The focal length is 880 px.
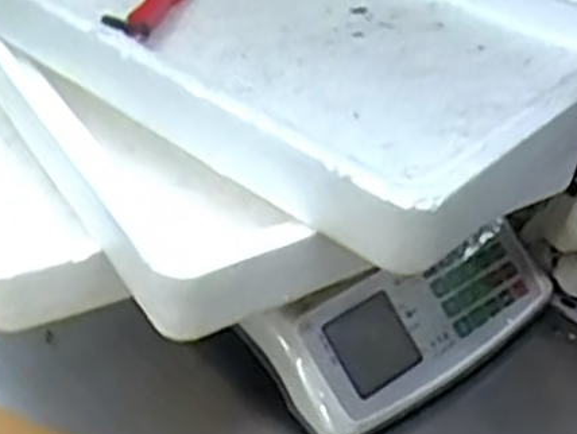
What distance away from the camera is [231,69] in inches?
21.74

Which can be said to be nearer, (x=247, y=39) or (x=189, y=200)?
(x=189, y=200)

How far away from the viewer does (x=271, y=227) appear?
479mm

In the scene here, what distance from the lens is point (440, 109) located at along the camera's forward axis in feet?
1.70

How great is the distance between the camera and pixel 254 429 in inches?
24.35

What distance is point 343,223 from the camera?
42.5 centimetres

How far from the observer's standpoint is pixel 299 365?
22.24 inches

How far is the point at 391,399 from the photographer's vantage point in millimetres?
576

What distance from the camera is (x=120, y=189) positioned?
1.845ft

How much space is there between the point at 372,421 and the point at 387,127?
0.20m

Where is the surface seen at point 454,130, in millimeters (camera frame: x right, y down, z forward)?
(94, -49, 495)

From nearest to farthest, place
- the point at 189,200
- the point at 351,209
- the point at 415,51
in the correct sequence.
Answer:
the point at 351,209, the point at 189,200, the point at 415,51

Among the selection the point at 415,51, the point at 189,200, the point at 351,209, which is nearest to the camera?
the point at 351,209

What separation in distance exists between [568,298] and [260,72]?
0.31 meters

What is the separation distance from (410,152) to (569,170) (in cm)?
12.4

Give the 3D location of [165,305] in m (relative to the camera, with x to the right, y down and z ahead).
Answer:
(-0.060, 0.043, 0.428)

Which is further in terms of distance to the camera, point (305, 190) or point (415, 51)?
point (415, 51)

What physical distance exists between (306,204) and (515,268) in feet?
0.94

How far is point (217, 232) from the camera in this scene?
1.682 ft

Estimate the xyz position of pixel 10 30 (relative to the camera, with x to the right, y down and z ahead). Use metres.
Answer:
(-0.183, -0.123, 0.570)

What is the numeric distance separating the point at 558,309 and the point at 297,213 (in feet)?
1.07

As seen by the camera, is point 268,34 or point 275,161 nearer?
point 275,161

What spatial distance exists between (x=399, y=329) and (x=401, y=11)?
233 mm
